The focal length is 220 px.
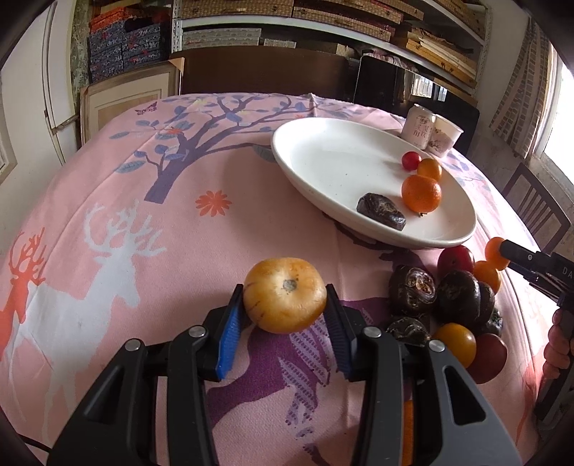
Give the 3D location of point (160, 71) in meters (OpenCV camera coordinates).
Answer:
(-0.590, -0.784, 0.706)

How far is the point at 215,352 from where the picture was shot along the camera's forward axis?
2.63 inches

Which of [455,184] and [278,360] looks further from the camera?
[455,184]

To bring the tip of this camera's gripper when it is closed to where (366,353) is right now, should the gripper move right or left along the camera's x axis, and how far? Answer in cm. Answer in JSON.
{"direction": "right", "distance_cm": 2.9}

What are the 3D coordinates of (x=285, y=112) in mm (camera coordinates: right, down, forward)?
(3, -239, 378)

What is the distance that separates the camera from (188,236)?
16.0 centimetres

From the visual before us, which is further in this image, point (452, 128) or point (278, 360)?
point (452, 128)

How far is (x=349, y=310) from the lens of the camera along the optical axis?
3.59 inches

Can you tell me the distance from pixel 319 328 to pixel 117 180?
253 millimetres

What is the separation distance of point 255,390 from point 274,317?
48 mm

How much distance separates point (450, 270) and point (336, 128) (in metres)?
0.250

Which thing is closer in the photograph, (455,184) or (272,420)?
(272,420)

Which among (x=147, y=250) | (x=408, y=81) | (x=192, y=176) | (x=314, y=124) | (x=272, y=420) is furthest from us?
(x=408, y=81)

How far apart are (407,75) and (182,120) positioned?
1122mm

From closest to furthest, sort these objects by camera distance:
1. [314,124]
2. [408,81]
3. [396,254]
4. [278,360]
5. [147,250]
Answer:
1. [278,360]
2. [147,250]
3. [396,254]
4. [314,124]
5. [408,81]

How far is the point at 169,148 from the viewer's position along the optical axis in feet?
0.816

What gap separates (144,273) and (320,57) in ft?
3.793

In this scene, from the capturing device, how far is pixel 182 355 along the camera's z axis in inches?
2.38

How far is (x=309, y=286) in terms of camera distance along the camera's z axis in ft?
0.338

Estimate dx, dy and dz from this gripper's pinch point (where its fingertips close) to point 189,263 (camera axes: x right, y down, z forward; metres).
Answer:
(-0.066, -0.016, 0.015)

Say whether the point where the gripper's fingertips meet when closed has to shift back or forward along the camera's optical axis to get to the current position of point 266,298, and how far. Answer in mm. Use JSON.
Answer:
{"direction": "back", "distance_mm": 34}

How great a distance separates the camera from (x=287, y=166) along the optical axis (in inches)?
6.72

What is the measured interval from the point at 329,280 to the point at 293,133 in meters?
0.189

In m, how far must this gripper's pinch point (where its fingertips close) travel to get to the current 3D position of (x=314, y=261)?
0.040

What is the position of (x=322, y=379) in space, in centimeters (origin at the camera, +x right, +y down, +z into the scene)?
(2.2, 8.2, 10.6)

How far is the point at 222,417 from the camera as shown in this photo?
8.4cm

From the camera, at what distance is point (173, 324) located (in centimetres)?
11.5
